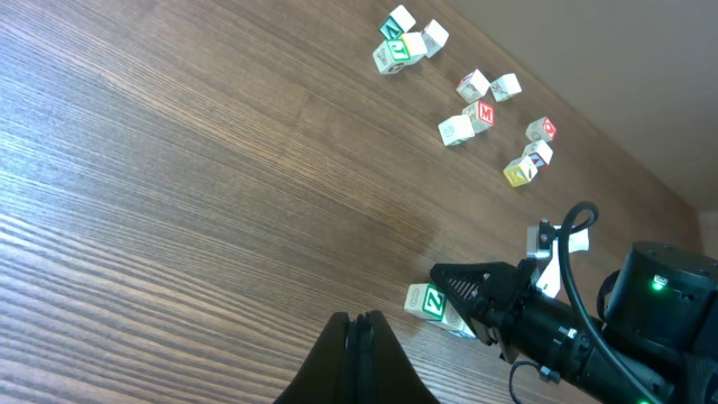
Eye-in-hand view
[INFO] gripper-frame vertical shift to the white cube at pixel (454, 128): 4.5 cm down.
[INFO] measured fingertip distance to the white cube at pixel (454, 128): 40.4 cm.
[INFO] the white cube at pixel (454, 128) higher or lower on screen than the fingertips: Higher.
